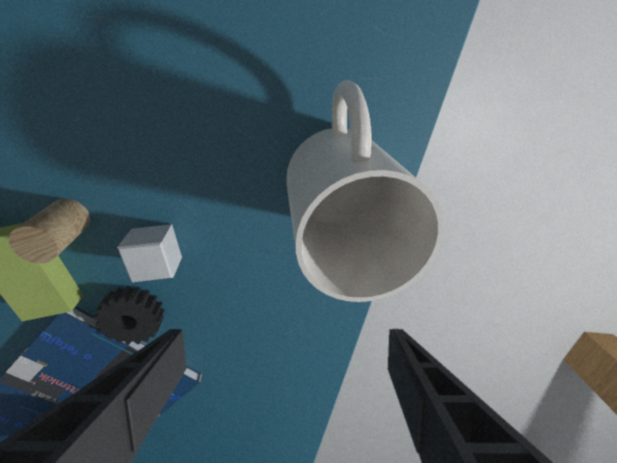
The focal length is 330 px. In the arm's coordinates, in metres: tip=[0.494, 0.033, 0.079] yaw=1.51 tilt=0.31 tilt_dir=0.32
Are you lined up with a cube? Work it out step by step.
Cube: at (150, 253)
Going straight down, the gripper lands at: (276, 178)
Offset right in the image: about -0.097 m
Offset up in the image: about -0.041 m
Image right, in the arm's axes = (cos(yaw), sin(yaw)) = (cos(1.51), sin(1.51)) = (0.061, 0.998)
Image up, in the arm's axes = (-sin(yaw), cos(yaw)) = (-0.998, 0.061)
Move = offset right * image right + offset up * image up = -0.097 * (0.061, 0.998) + (-0.041) * (-0.998, 0.061) = (0.035, -0.099) m
New position = tip + move = (0.494, 0.033) + (0.035, -0.099) = (0.529, -0.066) m
Length of the move = sqrt(0.035^2 + (-0.099)^2) = 0.105 m
Lined up (within 0.02 m)? 0.105 >= 0.02, so no
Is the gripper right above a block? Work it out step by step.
Block: at (35, 284)
Going straight down, the gripper lands at: (276, 178)
Offset right in the image: about -0.195 m
Offset up in the image: about -0.069 m
Image right, in the arm's axes = (cos(yaw), sin(yaw)) = (cos(1.51), sin(1.51)) = (0.061, 0.998)
Image up, in the arm's axes = (-sin(yaw), cos(yaw)) = (-0.998, 0.061)
Move = offset right * image right + offset up * image up = -0.195 * (0.061, 0.998) + (-0.069) * (-0.998, 0.061) = (0.057, -0.199) m
New position = tip + move = (0.494, 0.033) + (0.057, -0.199) = (0.551, -0.166) m
Length of the move = sqrt(0.057^2 + (-0.199)^2) = 0.207 m
Lined up (within 0.02 m)? 0.207 >= 0.02, so no
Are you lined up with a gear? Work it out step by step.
Gear: at (133, 307)
Going straight down, the gripper lands at: (276, 178)
Offset right in the image: about -0.130 m
Offset up in the image: about -0.102 m
Image right, in the arm's axes = (cos(yaw), sin(yaw)) = (cos(1.51), sin(1.51)) = (0.061, 0.998)
Image up, in the arm's axes = (-sin(yaw), cos(yaw)) = (-0.998, 0.061)
Move = offset right * image right + offset up * image up = -0.130 * (0.061, 0.998) + (-0.102) * (-0.998, 0.061) = (0.094, -0.136) m
New position = tip + move = (0.494, 0.033) + (0.094, -0.136) = (0.588, -0.103) m
Length of the move = sqrt(0.094^2 + (-0.136)^2) = 0.165 m
Lined up (within 0.02 m)? 0.165 >= 0.02, so no
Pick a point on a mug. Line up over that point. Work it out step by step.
Mug: at (362, 215)
Going straight down, the gripper lands at: (276, 178)
Offset right in the image: about 0.071 m
Offset up in the image: about -0.033 m
Image right, in the arm's axes = (cos(yaw), sin(yaw)) = (cos(1.51), sin(1.51)) = (0.061, 0.998)
Image up, in the arm's axes = (-sin(yaw), cos(yaw)) = (-0.998, 0.061)
Move = offset right * image right + offset up * image up = 0.071 * (0.061, 0.998) + (-0.033) * (-0.998, 0.061) = (0.037, 0.069) m
New position = tip + move = (0.494, 0.033) + (0.037, 0.069) = (0.531, 0.102) m
Length of the move = sqrt(0.037^2 + 0.069^2) = 0.078 m
Lined up before the move (within 0.02 m)? 0.078 >= 0.02, so no
